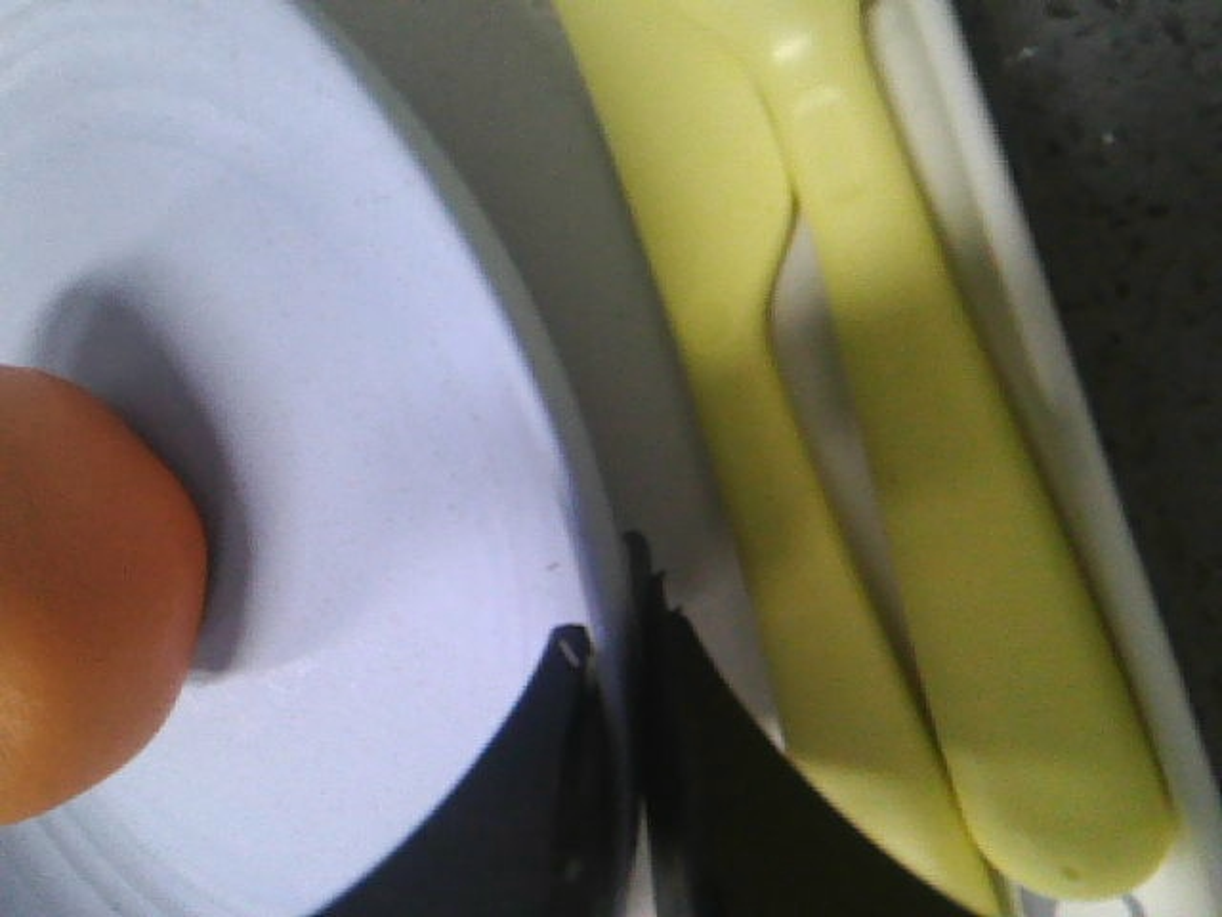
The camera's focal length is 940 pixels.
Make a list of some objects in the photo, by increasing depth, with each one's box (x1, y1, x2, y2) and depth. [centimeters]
1. yellow plastic utensil: [558, 0, 1172, 911], 11.7 cm
2. orange fruit: [0, 367, 206, 823], 14.7 cm

